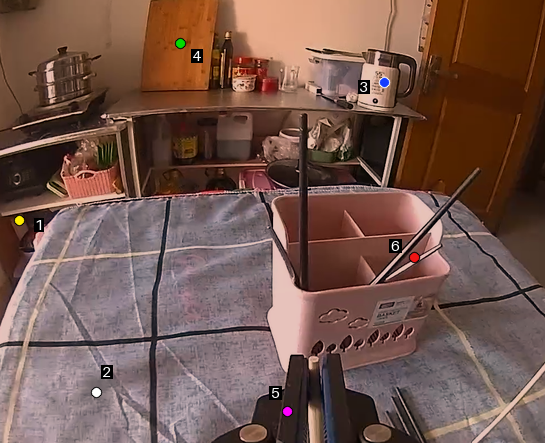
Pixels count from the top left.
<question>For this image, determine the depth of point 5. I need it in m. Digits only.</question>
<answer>0.082</answer>
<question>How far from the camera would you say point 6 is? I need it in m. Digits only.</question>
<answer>0.314</answer>
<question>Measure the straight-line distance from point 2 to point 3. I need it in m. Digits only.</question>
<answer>1.289</answer>
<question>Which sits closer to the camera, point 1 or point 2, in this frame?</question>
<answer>point 2</answer>
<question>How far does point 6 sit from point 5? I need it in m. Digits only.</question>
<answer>0.268</answer>
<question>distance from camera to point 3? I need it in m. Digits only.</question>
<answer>1.198</answer>
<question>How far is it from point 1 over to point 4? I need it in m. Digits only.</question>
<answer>1.053</answer>
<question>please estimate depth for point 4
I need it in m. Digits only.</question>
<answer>1.365</answer>
